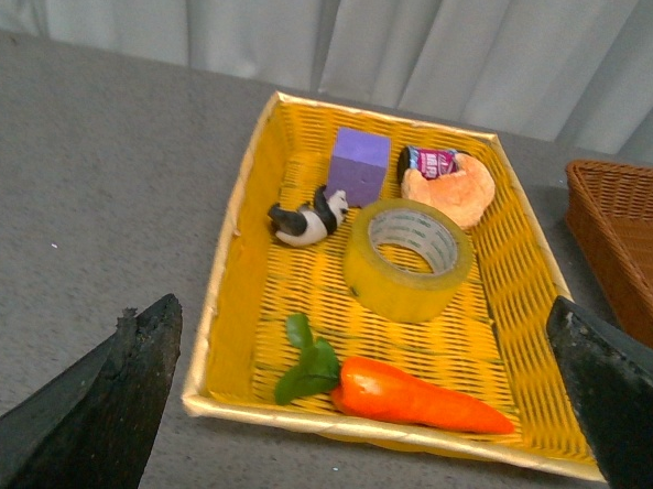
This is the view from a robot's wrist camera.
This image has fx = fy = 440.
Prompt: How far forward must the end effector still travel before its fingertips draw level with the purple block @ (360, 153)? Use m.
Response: 0.35m.

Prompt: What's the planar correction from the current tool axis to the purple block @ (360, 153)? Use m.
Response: 0.03m right and 0.09m down.

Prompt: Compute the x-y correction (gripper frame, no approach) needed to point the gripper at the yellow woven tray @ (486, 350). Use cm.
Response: 14cm right and 22cm down.

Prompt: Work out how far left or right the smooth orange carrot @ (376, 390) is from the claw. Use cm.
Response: 3cm right.

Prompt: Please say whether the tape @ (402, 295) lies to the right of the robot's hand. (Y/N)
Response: Y.

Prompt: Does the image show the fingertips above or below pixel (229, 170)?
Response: Below.

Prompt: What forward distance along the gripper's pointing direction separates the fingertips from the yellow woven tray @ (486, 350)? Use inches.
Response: 8in.

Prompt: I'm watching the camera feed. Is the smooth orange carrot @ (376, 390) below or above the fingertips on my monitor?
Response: Below.

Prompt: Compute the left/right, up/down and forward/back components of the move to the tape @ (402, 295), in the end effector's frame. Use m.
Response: 0.06m right, 0.16m down and 0.21m forward.

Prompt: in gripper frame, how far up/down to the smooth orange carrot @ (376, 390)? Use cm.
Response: 18cm down.

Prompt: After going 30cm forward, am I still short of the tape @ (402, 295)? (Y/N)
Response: N.

